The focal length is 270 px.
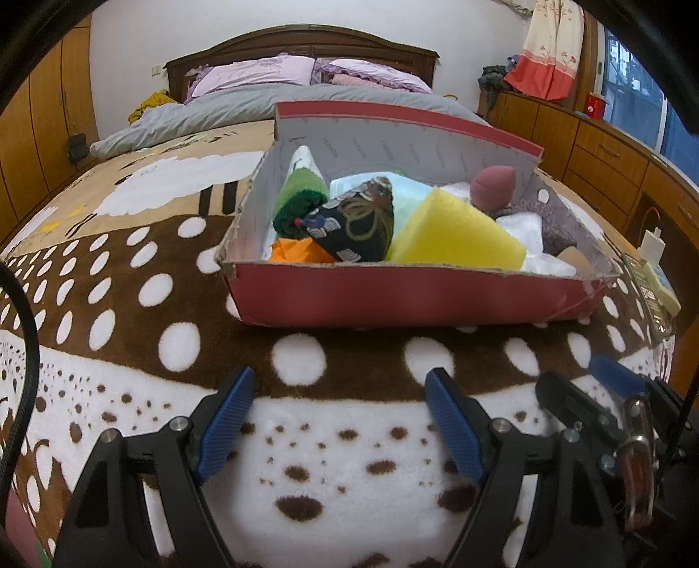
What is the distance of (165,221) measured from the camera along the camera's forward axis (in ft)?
0.68

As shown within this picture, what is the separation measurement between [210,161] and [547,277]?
456mm

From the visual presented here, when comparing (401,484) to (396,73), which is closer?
(401,484)

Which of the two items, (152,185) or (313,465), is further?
(152,185)

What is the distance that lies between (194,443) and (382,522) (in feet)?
0.24

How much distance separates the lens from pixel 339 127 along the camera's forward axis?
0.20m

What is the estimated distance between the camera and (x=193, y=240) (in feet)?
0.61

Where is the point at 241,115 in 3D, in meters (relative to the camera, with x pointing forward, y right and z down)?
(0.695, -0.321, -0.613)

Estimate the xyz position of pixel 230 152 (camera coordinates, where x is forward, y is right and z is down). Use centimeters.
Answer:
(39.0, -18.8, -25.7)

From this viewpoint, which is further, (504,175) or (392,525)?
(504,175)

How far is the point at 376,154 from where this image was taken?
0.22m

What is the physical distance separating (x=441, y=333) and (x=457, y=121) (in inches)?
7.71

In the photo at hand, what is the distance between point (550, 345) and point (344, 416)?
0.478 feet

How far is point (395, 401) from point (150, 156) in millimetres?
799

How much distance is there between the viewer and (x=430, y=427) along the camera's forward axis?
10.3 centimetres

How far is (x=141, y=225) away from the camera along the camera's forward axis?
212 mm

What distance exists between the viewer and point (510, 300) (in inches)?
5.00

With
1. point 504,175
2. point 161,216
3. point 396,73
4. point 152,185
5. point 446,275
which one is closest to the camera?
point 446,275

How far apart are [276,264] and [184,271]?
0.317ft

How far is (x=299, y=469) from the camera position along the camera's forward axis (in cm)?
8.9

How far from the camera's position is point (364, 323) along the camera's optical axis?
0.14 m

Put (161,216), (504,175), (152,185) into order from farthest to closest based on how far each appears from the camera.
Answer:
(152,185)
(161,216)
(504,175)

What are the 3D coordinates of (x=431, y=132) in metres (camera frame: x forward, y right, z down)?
(0.201, 0.086, -0.153)
